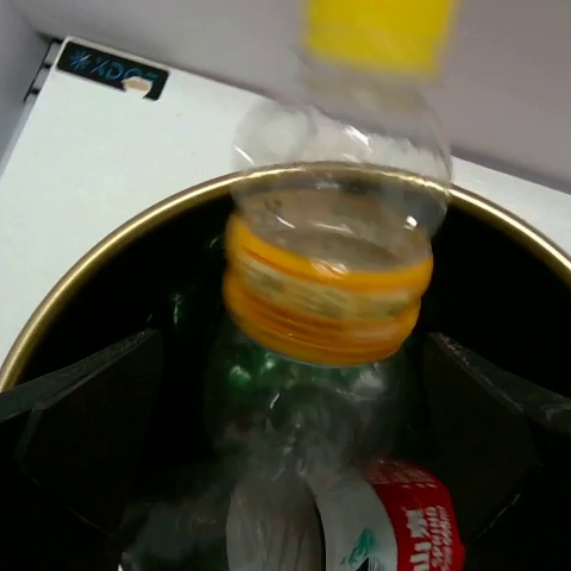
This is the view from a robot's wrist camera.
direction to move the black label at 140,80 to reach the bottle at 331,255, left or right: right
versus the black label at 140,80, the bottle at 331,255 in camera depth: closer
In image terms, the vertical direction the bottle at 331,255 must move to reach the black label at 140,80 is up.
